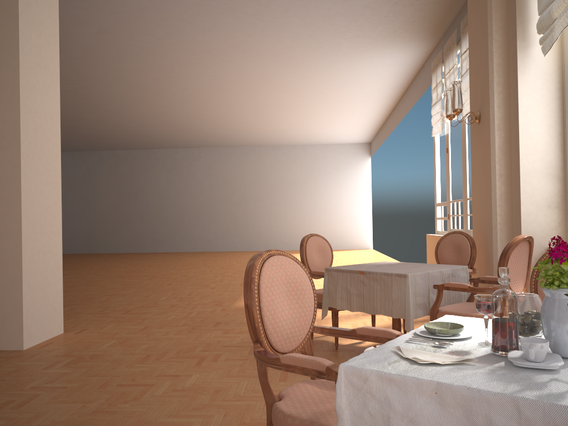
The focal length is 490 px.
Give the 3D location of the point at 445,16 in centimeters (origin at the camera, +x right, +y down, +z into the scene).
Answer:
(235, -295, 719)

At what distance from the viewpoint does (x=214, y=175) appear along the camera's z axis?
18.9 m

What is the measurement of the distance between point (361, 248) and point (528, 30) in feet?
48.6

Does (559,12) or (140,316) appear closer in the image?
(559,12)

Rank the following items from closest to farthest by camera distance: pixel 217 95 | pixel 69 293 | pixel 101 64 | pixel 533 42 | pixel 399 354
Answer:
pixel 399 354, pixel 533 42, pixel 69 293, pixel 101 64, pixel 217 95

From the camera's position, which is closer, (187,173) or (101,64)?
(101,64)

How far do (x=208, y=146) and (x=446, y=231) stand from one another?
12.7 meters

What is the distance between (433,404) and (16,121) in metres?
4.23

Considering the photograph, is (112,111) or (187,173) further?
(187,173)

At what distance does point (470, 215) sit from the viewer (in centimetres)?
637

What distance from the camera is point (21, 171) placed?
13.7ft

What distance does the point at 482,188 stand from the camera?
4.39 m

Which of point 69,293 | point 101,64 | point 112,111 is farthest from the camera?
point 112,111

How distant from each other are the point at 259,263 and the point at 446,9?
6486mm

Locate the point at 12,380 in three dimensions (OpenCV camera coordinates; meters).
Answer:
(-1.84, 1.09, 3.33)

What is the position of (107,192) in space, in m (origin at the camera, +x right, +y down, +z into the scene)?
(-6.86, -1.04, 19.16)

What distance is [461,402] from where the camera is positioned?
1041 mm

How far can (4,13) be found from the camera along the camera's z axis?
13.7ft

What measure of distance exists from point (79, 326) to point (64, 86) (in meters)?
7.02

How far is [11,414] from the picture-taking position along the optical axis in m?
2.72

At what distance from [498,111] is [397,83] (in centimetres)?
680

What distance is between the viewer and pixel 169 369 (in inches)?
139

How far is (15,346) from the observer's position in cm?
416
